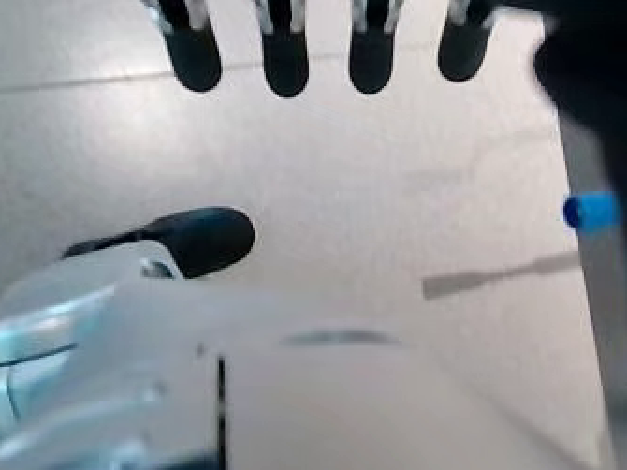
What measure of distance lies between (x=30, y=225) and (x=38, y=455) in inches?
21.65

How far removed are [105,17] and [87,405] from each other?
0.588m

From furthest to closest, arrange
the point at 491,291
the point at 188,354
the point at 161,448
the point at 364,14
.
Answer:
the point at 491,291 → the point at 364,14 → the point at 188,354 → the point at 161,448

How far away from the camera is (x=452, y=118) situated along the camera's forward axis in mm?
747

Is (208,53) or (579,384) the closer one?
(208,53)

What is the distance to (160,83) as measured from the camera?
63.6 centimetres

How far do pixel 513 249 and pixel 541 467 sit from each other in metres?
0.712

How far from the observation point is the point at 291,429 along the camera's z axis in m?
0.101

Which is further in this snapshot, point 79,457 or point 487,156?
point 487,156

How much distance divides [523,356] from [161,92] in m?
0.563

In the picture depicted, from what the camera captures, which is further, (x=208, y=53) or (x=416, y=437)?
(x=208, y=53)

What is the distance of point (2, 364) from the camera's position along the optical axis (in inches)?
9.54

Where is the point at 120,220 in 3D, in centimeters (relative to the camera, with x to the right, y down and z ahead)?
(-19.7, -1.4, 62.0)

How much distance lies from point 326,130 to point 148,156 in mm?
199

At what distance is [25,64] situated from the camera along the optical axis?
607mm

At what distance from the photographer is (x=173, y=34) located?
16.6cm

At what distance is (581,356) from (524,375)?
0.343 feet

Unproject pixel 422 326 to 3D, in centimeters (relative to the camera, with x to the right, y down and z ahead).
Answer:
(13.7, 11.6, 72.1)

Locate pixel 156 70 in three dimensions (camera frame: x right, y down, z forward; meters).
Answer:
(-0.161, -0.169, 0.636)

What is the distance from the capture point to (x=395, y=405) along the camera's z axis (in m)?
0.109

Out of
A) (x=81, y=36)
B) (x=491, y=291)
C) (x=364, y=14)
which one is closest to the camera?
(x=364, y=14)

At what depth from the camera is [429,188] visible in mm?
732

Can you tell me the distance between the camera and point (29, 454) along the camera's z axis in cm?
10.7
